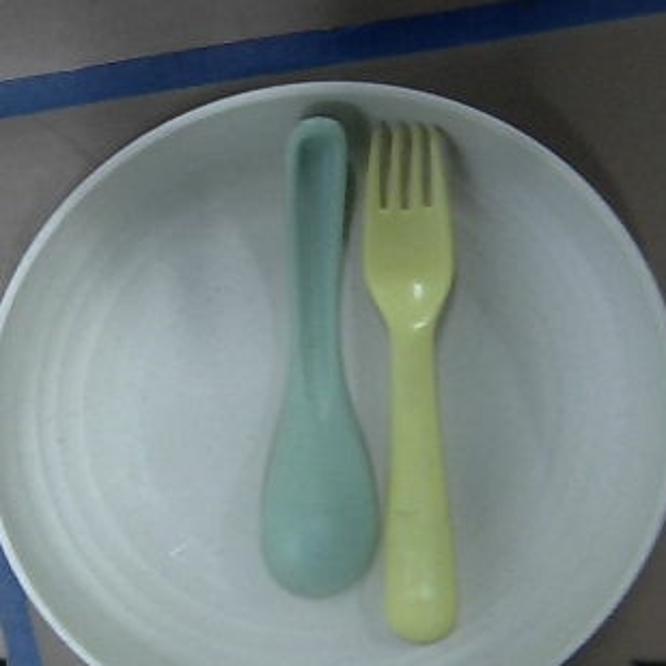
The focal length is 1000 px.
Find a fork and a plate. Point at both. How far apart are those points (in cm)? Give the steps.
Fork: pixel (410, 264), depth ≈ 27.8 cm
Plate: pixel (136, 350), depth ≈ 30.2 cm
Difference in the image plane ≈ 8.1 cm
Depth difference = 30.2 - 27.8 = 2.4 cm
Distance = sqrt(difference in the image plane^2 + depth difference^2) = sqrt(8.1^2 + 2.4^2) = 8.4 cm
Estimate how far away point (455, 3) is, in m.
0.28
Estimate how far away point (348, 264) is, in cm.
29.7
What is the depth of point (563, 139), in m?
0.29
